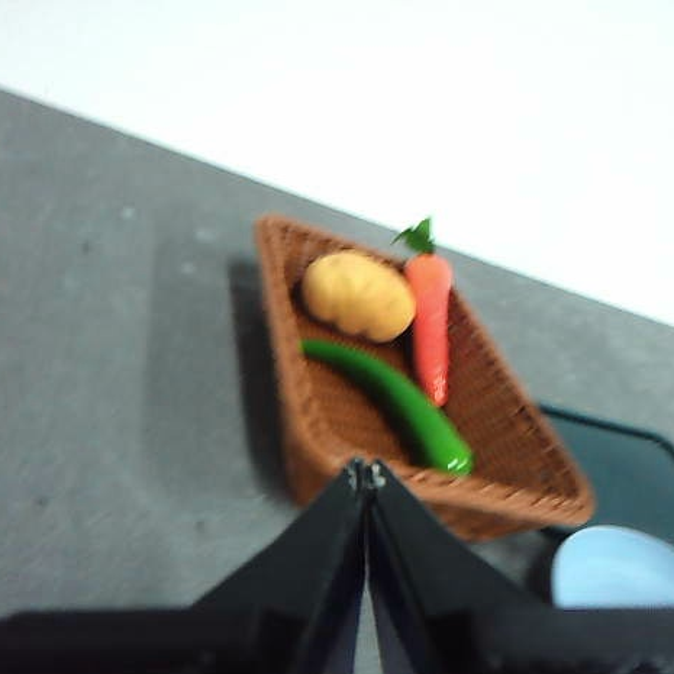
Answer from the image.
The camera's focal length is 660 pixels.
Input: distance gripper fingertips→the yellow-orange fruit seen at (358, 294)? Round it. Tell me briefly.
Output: Estimated at 0.37m.
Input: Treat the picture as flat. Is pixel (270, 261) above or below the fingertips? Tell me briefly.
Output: Pixel (270, 261) appears above the fingertips in the picture.
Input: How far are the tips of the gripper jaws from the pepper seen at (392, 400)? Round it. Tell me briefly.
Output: Around 0.31m to the pepper seen at (392, 400).
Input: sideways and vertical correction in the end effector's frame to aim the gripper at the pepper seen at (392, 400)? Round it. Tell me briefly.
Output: The gripper should go 0.02m right and 0.11m down.
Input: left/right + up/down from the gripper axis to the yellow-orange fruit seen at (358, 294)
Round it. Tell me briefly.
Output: Shift 0.01m left and 0.06m down.
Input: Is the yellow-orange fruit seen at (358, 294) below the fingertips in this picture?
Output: No.
